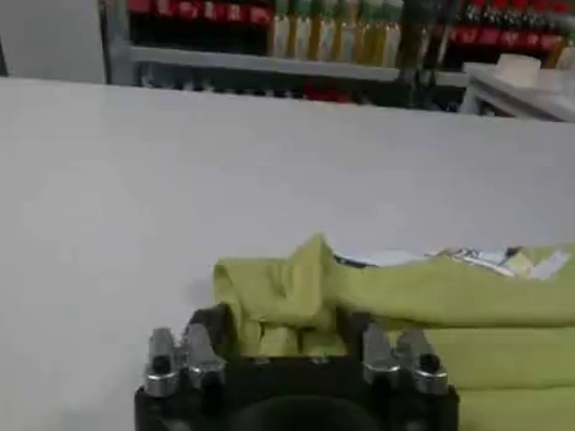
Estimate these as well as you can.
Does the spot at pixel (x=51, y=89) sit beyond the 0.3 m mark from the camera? Yes.
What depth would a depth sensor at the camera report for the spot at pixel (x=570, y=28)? 1.41 m.
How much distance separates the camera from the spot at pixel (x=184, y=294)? 0.25 m.
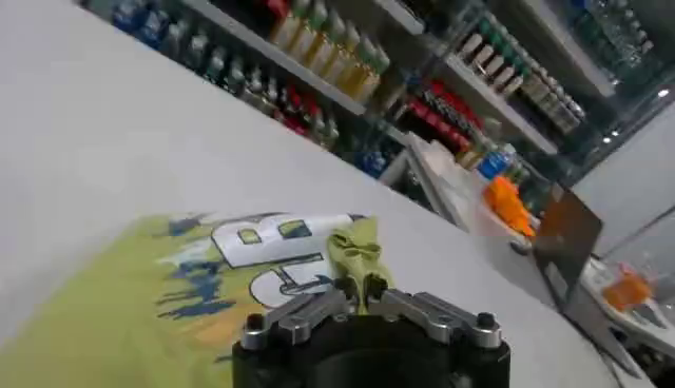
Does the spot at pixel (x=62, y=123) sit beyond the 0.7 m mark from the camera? No.
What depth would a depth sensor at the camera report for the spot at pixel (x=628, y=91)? 1.57 m.
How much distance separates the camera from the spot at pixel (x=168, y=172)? 0.35 m.
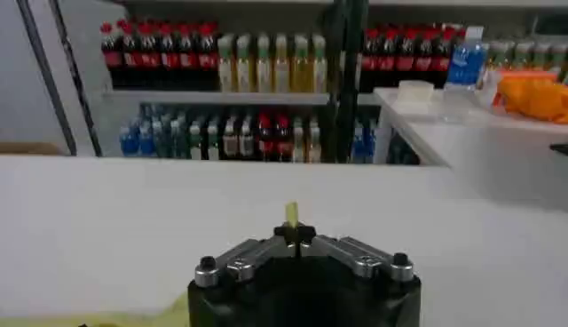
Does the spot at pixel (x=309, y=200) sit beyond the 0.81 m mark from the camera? No.
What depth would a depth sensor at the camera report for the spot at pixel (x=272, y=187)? 0.42 m.
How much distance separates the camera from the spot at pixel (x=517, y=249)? 0.32 m.
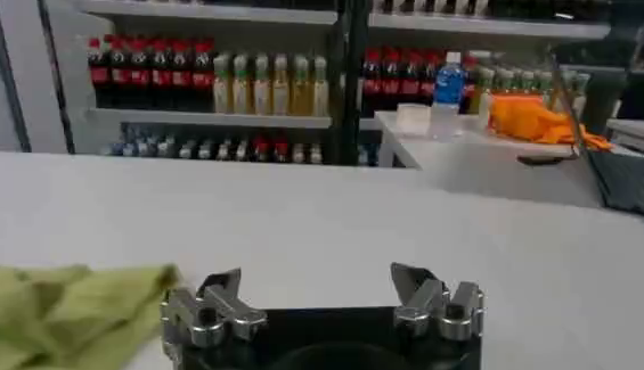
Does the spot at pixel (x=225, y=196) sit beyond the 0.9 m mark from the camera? No.
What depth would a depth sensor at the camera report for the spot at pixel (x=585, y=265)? 0.44 m.
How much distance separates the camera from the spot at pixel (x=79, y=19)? 1.29 m.
